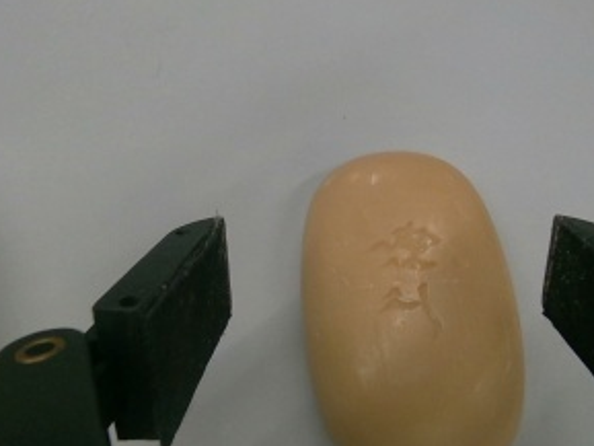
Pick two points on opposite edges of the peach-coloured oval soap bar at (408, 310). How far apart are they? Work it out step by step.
Actual size: about 5.8 cm
Opposite edges: (305, 321), (515, 300)
Size in the image = sqrt((515 - 305)^2 + (321 - 300)^2) = 211 px
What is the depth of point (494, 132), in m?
0.168
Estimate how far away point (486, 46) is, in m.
0.189
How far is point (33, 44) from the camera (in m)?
0.195
